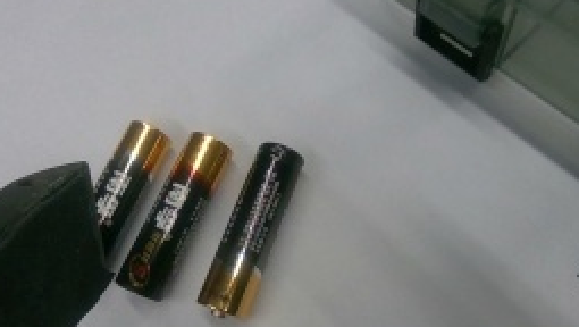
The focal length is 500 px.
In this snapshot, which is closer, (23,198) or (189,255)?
(23,198)

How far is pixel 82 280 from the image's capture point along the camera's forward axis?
8.5 cm

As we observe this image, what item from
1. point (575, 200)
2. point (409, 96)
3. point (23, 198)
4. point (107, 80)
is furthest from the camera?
point (107, 80)

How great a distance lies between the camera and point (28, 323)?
0.226 ft

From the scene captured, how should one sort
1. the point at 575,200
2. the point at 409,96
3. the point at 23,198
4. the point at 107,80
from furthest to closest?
the point at 107,80 > the point at 409,96 > the point at 575,200 > the point at 23,198

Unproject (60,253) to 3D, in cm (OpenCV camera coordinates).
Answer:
(-3.6, 1.4, 7.8)

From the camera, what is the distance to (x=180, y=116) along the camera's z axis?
0.546 ft

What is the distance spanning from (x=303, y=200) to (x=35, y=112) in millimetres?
105

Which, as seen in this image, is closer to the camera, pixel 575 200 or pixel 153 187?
pixel 575 200

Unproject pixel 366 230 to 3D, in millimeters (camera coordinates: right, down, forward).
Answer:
(22, 19, 139)

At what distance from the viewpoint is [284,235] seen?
0.143 m

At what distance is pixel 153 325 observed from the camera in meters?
0.140

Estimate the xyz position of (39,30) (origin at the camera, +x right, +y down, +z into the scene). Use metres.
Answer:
(-0.096, -0.051, 0.195)

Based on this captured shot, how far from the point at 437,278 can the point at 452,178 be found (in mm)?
29

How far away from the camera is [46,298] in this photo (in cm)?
7.4

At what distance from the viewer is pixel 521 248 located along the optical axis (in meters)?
0.129

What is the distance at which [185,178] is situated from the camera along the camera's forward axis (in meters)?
0.142

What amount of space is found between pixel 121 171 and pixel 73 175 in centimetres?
6.5

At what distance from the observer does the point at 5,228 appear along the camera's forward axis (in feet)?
0.220

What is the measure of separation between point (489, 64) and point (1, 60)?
17.5 cm

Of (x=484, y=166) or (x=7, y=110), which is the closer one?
(x=484, y=166)

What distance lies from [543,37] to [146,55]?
0.128m
